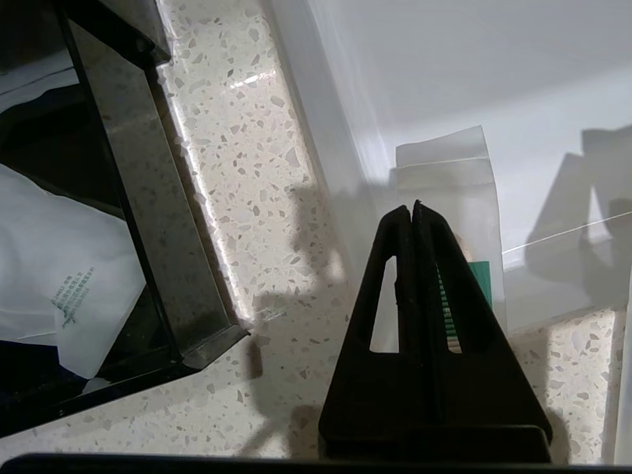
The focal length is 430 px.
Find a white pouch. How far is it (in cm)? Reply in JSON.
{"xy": [49, 278], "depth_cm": 14.1}
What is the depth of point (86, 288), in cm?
13.9
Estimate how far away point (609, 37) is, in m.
0.301
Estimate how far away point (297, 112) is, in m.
0.177
